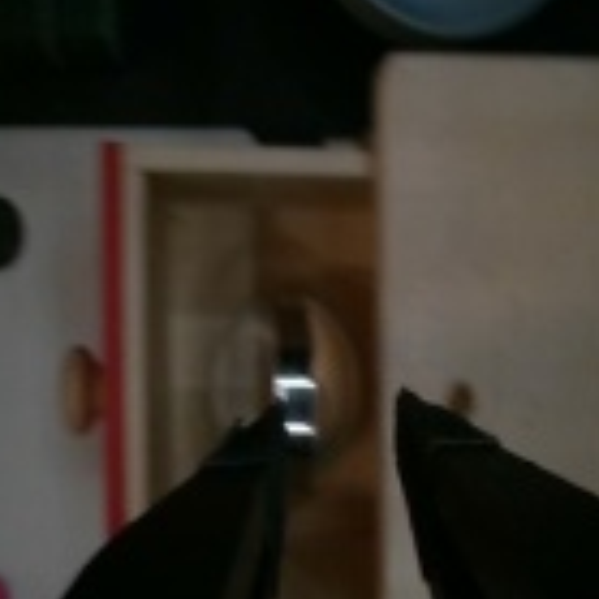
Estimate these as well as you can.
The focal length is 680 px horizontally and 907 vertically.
Pixel x=58, y=243 is farther from the camera than pixel x=88, y=398 by 5.7 cm.
The estimated depth of pixel x=191, y=351 from the camera is 29.2 cm.
As far as I can tell, pixel x=510, y=273 is 19.6 cm from the camera.
